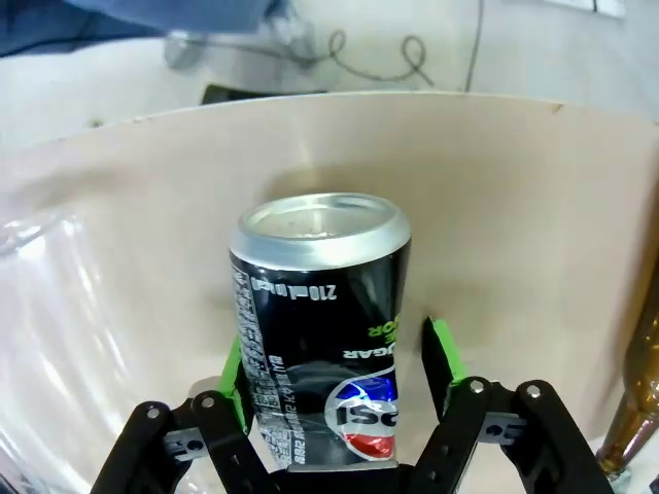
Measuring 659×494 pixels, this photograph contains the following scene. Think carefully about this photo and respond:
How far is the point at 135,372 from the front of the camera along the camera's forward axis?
0.163 m

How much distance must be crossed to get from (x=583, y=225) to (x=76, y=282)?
0.710 feet

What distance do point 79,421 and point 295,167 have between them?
0.709 ft

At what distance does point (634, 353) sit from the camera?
0.475ft

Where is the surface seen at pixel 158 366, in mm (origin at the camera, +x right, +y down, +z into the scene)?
(-82, 53, 160)

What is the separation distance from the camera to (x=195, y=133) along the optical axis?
0.377ft

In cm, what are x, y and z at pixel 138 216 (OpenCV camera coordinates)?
(-7.2, -1.4, 12.8)

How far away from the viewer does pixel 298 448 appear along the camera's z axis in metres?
0.111

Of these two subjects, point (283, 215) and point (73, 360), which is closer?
point (283, 215)

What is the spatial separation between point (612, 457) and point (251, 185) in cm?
24.7

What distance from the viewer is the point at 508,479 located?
0.199 metres

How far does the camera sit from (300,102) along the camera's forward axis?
0.365 ft

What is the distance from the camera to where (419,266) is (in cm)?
13.4

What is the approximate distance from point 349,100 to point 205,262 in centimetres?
7.8

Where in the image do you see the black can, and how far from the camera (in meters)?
[319,309], 0.091 meters

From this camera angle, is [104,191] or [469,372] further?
[469,372]

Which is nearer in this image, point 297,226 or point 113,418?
point 297,226

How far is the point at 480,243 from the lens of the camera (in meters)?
0.129
